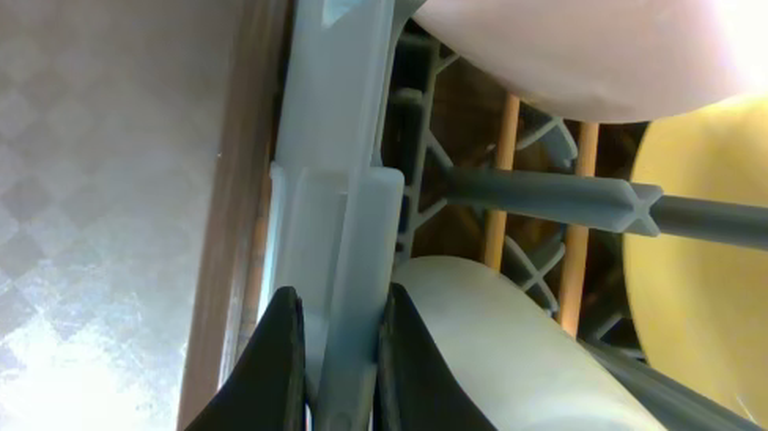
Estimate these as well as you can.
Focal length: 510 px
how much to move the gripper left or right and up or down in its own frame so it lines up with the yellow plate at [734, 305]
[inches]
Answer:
You'd move 5.0 in to the right and 1.6 in down.
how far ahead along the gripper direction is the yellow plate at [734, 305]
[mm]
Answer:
53 mm ahead.
